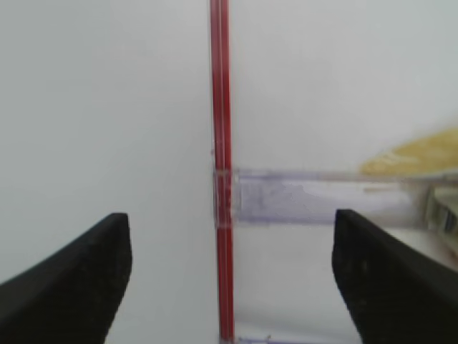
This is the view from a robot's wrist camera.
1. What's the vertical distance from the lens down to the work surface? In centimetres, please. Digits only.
21.3
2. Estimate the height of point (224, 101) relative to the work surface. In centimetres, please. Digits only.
0.0
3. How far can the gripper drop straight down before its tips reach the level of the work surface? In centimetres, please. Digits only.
10.9
